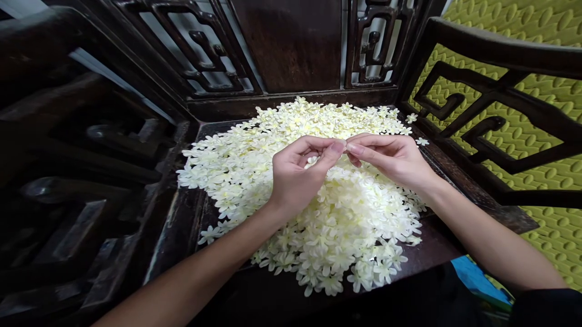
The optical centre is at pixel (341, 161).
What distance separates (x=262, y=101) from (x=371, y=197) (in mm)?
386

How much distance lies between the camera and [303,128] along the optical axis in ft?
1.004

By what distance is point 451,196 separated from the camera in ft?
0.608

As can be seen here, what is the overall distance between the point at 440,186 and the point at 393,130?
261mm

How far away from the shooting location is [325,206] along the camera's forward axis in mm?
204

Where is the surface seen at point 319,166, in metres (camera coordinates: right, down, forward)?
(-0.023, 0.007, 0.157)

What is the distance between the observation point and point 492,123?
0.254 metres

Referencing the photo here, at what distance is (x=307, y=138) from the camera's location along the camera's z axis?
0.550ft

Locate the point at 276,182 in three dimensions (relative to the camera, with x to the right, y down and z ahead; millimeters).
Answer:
(-71, 29, 160)

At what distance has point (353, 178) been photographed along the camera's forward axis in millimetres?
218

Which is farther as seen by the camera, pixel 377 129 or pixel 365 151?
pixel 377 129

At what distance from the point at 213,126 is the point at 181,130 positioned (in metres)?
0.063

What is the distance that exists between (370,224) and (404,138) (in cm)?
15.1

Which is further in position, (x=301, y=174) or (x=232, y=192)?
(x=232, y=192)

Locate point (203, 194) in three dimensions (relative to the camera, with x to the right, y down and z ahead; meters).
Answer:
(-0.249, 0.077, 0.265)

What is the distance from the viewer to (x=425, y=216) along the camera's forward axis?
26.2 centimetres

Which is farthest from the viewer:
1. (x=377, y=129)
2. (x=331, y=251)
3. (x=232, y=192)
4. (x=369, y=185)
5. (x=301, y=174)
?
(x=377, y=129)

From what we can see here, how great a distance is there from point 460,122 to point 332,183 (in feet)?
1.039

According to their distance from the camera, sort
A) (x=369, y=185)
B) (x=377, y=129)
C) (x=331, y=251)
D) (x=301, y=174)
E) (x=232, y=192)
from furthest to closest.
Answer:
(x=377, y=129) → (x=232, y=192) → (x=369, y=185) → (x=331, y=251) → (x=301, y=174)

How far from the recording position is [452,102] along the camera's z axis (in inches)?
11.92

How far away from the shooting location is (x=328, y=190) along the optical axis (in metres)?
0.220

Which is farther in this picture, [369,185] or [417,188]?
[369,185]

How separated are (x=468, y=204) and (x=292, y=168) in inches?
8.96
